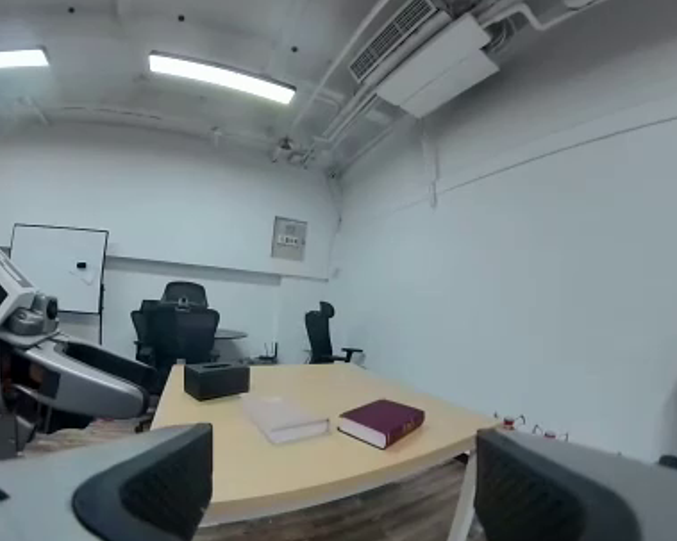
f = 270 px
(1) Distance of the spot at pixel x=467, y=258 relative to the red book at x=379, y=424, in cm? Roughly is fine. Reply in plain English.
Solution: The Euclidean distance from the red book at x=379, y=424 to the spot at pixel x=467, y=258 measures 160 centimetres.
(2) Which sits in front relative to the camera, the pale book at x=288, y=418 or the spot at pixel x=492, y=140? Reply in plain English.
Solution: In the depth comparison of the pale book at x=288, y=418 and the spot at pixel x=492, y=140, the closer one is the pale book at x=288, y=418.
(3) Would the red book at x=379, y=424 be farther from the viewpoint than the spot at pixel x=236, y=472? (Y/N)
Solution: Y
